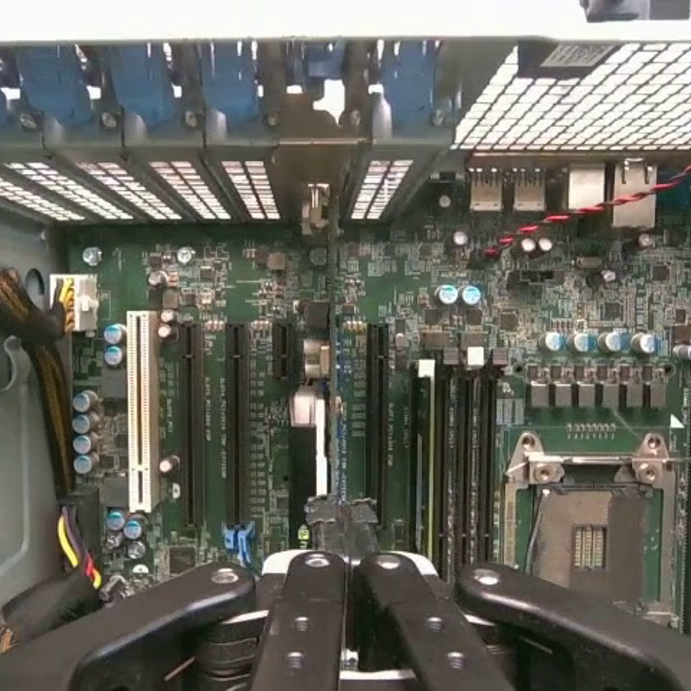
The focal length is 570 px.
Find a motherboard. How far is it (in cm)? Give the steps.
Position in the image: (419, 373)
Opposite edges: (73, 405), (689, 401)
Size in pixels = sqrt((689 - 73)^2 + (405 - 401)^2) = 616 px
Physical size ≈ 27.2 cm
Depth = focal length * physical size / size in pixels = 570 * 27.2 / 616 = 25.2 cm
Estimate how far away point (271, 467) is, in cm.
25.3
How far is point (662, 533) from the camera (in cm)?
25.1
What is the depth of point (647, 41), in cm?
10.0
